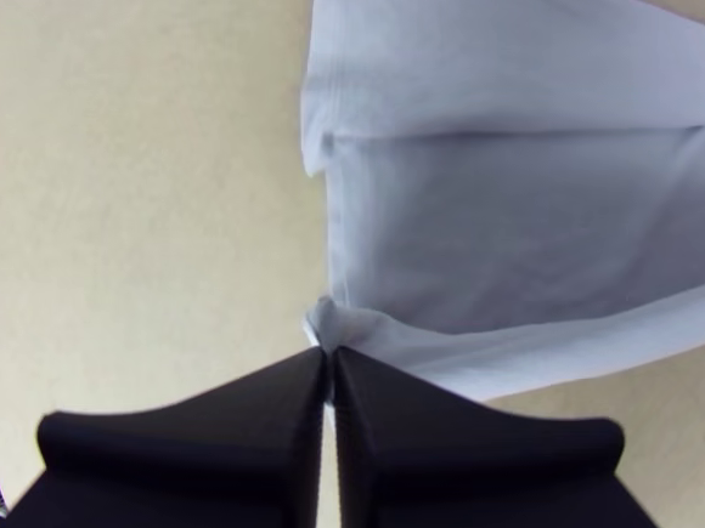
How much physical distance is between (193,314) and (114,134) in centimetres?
11.2

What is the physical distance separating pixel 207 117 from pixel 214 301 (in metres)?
0.10

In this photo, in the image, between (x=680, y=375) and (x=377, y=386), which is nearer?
(x=377, y=386)

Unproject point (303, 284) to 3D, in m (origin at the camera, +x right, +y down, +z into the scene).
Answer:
(-0.024, 0.010, 0.209)

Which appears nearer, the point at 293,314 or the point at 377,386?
the point at 377,386

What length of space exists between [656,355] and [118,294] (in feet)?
1.08

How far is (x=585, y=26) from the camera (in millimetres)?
210

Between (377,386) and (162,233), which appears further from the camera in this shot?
(162,233)

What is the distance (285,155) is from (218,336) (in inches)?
3.92

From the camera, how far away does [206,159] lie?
20.5 cm

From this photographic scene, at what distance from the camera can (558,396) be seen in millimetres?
215

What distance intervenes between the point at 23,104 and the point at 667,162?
16.83 inches

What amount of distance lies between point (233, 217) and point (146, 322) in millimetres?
75

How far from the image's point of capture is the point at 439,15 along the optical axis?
20.6 cm

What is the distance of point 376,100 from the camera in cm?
20.7

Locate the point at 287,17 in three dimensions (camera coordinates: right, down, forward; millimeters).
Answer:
(-35, -137, 203)

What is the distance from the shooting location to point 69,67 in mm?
198

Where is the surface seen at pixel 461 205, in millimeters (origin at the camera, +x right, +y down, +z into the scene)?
(56, -30, 210)

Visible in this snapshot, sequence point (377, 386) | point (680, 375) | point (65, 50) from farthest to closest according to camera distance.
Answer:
point (680, 375), point (65, 50), point (377, 386)

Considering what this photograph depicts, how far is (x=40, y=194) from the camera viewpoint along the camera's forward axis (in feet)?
0.66

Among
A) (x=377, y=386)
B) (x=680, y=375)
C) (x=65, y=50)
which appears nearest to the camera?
(x=377, y=386)

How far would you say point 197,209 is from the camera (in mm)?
205

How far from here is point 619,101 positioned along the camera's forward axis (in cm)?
21.3
